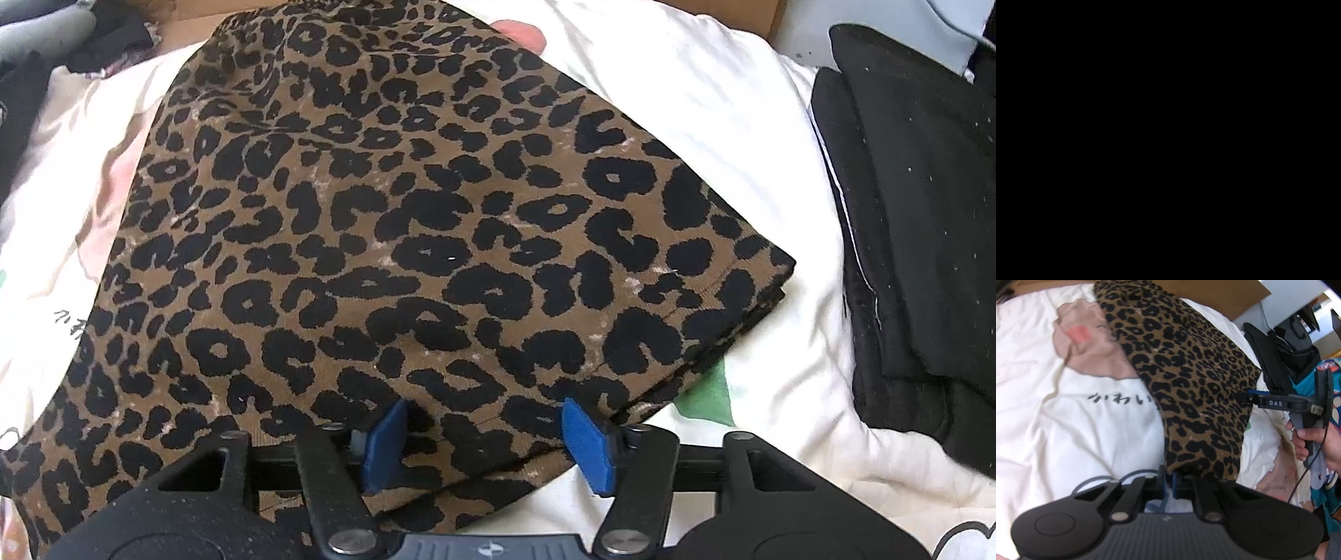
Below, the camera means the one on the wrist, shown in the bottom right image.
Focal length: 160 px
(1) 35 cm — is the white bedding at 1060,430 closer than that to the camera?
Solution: yes
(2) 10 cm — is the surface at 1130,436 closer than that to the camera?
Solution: no
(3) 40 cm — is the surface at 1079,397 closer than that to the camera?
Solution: yes
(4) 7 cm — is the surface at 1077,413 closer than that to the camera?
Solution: no
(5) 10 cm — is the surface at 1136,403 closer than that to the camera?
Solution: no
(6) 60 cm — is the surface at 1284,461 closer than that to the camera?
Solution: yes
